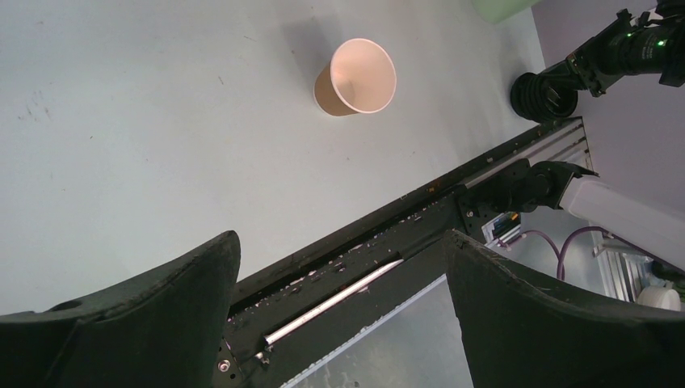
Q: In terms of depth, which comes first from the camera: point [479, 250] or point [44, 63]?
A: Point [479, 250].
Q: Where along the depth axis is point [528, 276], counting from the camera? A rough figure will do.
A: 4 inches.
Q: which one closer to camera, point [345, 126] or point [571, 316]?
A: Point [571, 316].
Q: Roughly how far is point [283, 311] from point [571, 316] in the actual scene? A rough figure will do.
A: 17 inches.
